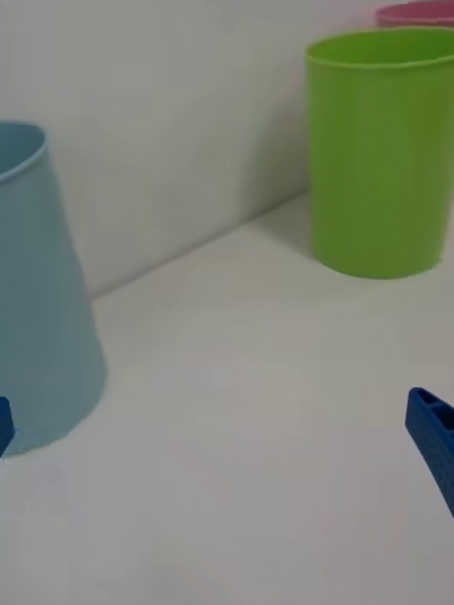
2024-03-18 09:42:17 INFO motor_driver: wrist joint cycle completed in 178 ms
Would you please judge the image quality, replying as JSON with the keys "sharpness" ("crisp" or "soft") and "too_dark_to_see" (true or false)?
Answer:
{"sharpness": "soft", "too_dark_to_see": false}
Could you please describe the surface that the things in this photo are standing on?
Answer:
They are standing on a plain, smooth white surface next to a pale wall.
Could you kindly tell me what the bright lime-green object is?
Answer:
It is an open-topped, round container that looks like a plastic cup or small bin.
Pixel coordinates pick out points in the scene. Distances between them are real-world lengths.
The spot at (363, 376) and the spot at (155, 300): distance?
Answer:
Around 23.8 cm
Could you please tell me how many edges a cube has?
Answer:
A cube has 12 edges.
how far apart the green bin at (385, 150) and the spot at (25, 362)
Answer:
Around 35.9 cm
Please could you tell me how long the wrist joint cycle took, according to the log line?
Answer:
The wrist joint cycle took 178 ms.
